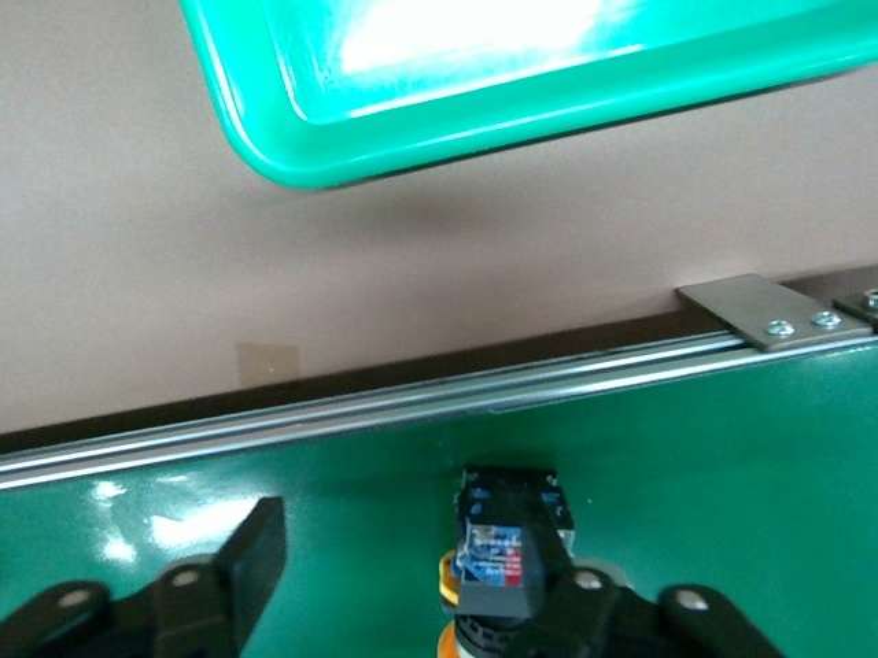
Query: Along the viewing direction, how far away is the shallow green plastic tray at column 334, row 92? [inches]
Result: 8.0 inches
Query: What is the two-direction offset between the gripper axis and the shallow green plastic tray at column 334, row 92? [inches]
Result: left: 1.2 inches; up: 5.8 inches
